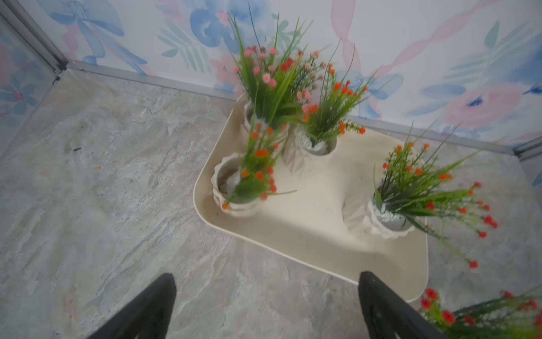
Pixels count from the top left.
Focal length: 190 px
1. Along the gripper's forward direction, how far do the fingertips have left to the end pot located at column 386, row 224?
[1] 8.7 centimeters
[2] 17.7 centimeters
2
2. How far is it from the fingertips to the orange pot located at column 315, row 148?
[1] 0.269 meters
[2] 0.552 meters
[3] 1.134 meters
1
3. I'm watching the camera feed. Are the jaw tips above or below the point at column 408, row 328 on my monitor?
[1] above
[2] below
1
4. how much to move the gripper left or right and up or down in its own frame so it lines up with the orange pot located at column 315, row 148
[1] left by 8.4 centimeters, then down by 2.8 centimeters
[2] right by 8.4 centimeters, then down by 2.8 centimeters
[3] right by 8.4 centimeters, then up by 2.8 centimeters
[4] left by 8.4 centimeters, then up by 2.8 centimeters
2
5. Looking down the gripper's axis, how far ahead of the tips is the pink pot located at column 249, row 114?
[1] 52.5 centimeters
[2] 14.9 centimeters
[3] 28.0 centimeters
3
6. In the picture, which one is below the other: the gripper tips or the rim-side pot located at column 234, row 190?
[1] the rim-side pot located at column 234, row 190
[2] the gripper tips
2
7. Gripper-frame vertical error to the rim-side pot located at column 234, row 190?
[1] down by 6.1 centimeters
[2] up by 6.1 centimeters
1
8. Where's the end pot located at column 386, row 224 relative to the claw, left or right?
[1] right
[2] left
1
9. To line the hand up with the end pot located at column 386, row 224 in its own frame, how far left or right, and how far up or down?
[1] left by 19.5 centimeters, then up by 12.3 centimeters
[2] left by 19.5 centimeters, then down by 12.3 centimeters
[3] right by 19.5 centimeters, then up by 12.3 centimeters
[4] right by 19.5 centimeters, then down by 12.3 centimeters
4
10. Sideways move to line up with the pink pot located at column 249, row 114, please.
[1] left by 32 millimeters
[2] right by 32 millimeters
1
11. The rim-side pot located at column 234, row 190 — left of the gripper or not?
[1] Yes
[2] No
1
